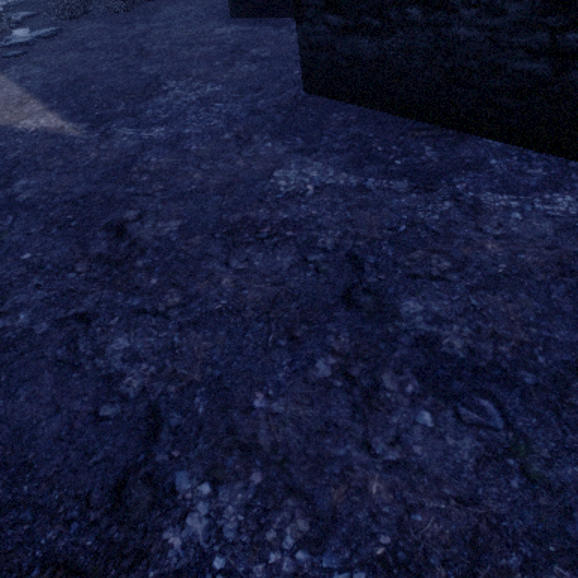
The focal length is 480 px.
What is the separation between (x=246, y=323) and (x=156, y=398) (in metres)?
0.53

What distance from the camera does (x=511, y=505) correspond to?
1.66 metres

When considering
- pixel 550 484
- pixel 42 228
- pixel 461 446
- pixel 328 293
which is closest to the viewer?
pixel 550 484

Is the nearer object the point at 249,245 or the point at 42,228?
the point at 249,245

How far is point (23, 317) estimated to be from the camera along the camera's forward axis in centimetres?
265

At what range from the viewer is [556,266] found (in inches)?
93.1

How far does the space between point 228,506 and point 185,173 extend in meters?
2.50

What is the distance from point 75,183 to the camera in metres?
3.71

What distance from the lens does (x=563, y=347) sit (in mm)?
2040

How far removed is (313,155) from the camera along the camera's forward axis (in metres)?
3.52

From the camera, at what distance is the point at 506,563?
1.56 metres

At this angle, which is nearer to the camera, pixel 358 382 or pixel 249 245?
pixel 358 382

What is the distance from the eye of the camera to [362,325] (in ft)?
7.47

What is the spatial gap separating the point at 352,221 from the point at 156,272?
1182mm

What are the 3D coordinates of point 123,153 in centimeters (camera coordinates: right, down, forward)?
(-142, -118, 400)

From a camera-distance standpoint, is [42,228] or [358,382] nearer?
[358,382]

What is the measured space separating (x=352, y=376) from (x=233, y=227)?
132cm

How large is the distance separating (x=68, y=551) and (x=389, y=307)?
1.56m

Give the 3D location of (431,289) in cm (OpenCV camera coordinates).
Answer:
(70, -1, 238)

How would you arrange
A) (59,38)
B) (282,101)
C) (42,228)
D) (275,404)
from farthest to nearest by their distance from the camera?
(59,38) → (282,101) → (42,228) → (275,404)

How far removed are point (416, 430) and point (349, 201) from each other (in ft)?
5.12

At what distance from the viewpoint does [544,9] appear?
2.55 meters

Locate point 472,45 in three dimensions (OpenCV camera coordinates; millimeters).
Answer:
(1215, -1614, 2981)
